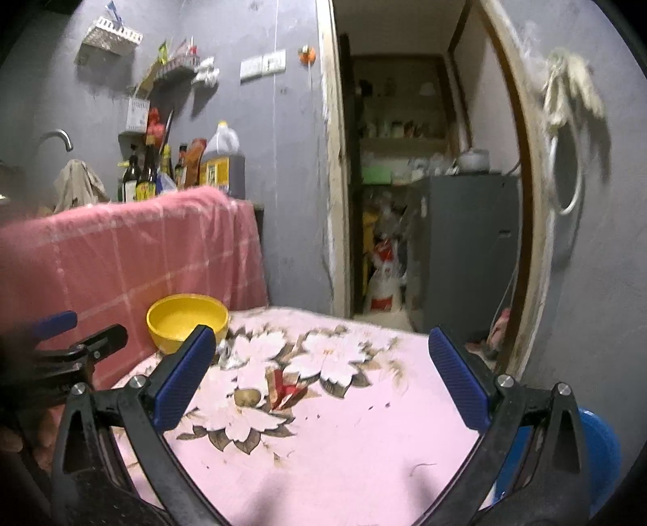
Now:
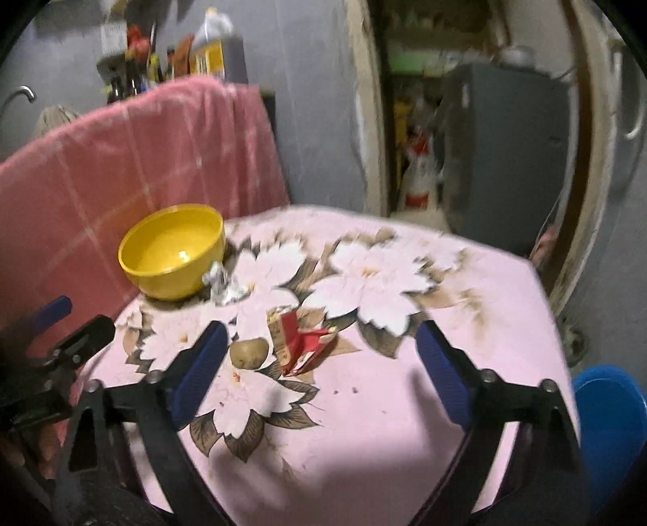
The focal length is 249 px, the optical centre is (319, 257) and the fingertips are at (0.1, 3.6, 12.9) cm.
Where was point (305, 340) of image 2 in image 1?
[286, 389]
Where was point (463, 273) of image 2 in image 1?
[391, 350]
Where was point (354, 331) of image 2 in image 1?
[318, 384]
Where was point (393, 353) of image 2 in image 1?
[342, 396]
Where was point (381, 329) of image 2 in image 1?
[335, 383]
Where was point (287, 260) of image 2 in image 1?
[273, 343]
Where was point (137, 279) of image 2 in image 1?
[159, 339]
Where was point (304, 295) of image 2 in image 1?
[285, 365]
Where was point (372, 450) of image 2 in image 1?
[330, 447]
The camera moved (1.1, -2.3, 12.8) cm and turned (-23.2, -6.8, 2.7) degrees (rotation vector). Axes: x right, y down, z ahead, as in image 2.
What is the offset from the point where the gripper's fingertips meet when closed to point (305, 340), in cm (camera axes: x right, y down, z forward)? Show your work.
Match in image 1: (286, 389)
Lens distortion: too large to triangulate
Depth ≈ 17.9 cm
Right of the camera ≈ -1.0 cm
Down from the camera ≈ 6.2 cm
From the fingertips = (right, down, depth) - fingertips = (-1.0, 6.2, 17.9) - (0.1, 3.6, 12.9) = (-1.1, 2.6, 5.0) cm
Between the fingers? no
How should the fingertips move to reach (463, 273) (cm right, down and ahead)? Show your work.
Match in image 1: (391, 350)
Lens distortion: too large to triangulate
Depth ≈ 20.0 cm
Right of the camera ≈ 13.2 cm
Down from the camera ≈ 1.5 cm
From the fingertips = (right, down, depth) - fingertips = (13.2, 1.5, 20.0) - (0.1, 3.6, 12.9) = (13.1, -2.1, 7.1) cm
Between the fingers? no
